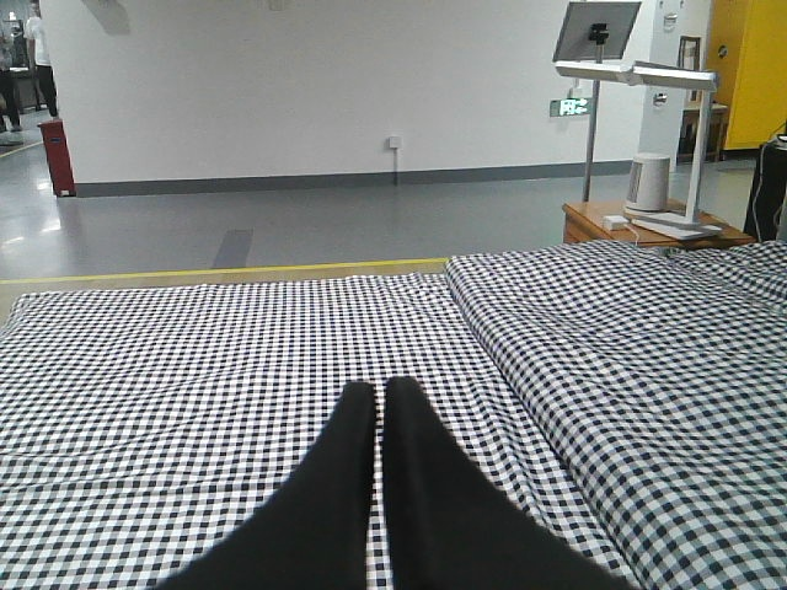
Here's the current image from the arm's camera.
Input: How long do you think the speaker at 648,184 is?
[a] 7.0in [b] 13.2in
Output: [a] 7.0in
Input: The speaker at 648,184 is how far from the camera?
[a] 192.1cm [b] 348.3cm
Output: [a] 192.1cm
